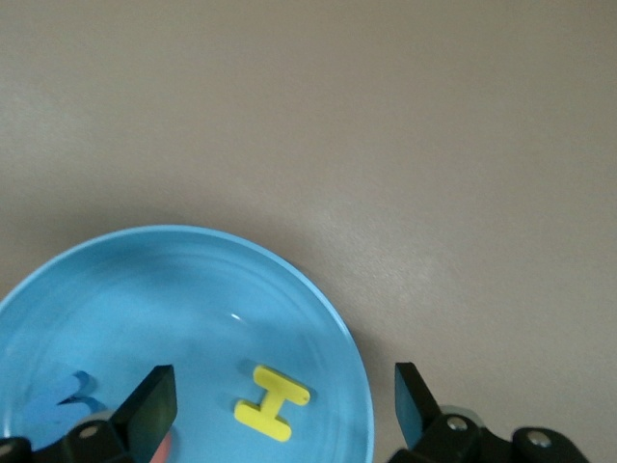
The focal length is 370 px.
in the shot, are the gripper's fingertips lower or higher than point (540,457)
higher
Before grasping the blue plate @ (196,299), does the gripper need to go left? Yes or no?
yes
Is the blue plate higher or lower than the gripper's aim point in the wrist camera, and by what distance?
up: 0.020 meters
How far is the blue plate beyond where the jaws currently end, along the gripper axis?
0.039 meters
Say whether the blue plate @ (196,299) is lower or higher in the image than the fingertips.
higher
